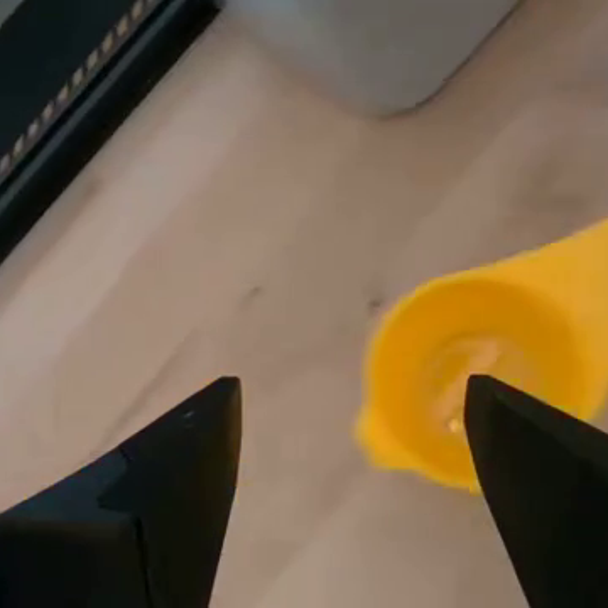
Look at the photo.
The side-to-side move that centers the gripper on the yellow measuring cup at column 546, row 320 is 2in right.
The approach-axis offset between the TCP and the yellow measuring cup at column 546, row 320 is 2in.
